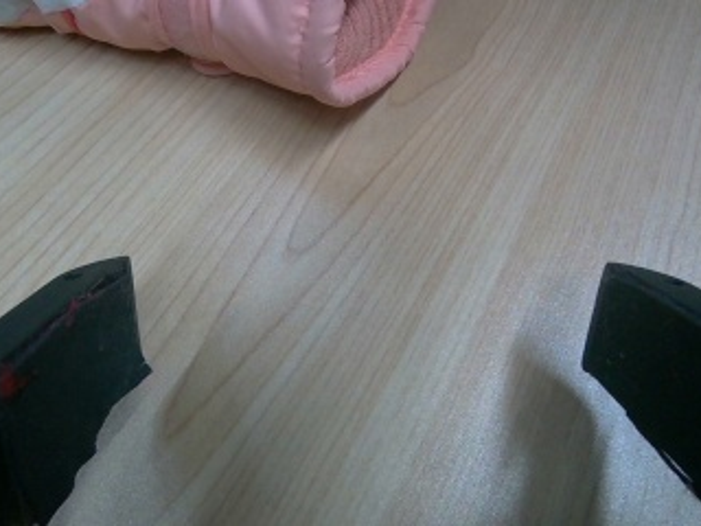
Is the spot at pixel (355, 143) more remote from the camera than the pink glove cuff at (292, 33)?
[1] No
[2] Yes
2

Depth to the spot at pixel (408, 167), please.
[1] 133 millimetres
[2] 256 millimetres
1

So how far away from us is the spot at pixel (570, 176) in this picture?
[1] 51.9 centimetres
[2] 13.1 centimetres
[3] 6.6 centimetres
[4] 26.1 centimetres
2

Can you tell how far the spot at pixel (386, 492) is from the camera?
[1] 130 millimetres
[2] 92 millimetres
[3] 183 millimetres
2

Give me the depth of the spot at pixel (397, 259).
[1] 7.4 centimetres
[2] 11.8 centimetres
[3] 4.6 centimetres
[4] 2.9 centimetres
2

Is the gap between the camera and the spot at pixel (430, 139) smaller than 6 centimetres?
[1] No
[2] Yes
1

